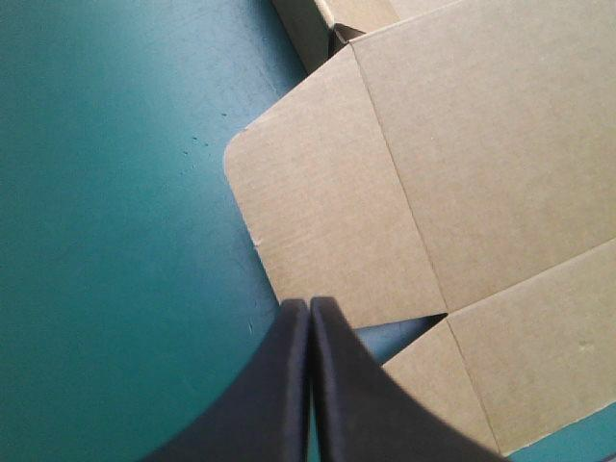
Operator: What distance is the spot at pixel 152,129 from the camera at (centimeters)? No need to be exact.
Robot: 35
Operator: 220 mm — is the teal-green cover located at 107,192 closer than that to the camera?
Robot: No
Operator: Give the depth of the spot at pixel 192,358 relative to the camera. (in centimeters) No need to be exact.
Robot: 31
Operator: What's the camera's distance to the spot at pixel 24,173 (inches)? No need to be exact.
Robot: 13
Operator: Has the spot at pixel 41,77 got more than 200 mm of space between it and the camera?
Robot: Yes
